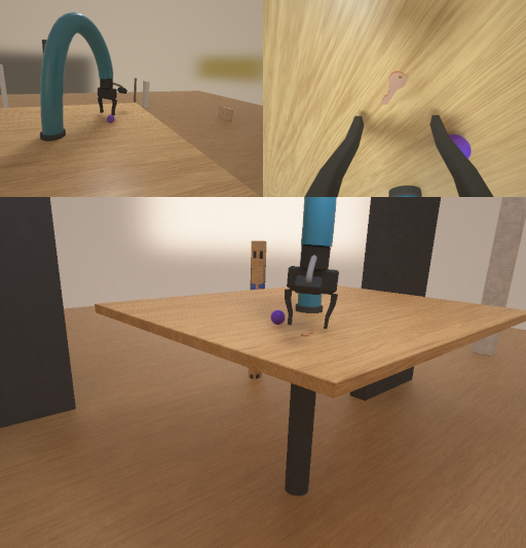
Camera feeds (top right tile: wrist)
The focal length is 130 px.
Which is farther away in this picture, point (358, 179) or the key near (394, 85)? Point (358, 179).
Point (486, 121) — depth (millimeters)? 184 mm.
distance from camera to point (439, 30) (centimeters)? 10.8 cm.
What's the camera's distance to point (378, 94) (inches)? 5.8 in.
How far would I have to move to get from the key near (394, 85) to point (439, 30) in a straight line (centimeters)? 6.5 cm.
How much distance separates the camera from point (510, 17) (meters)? 0.104 m.
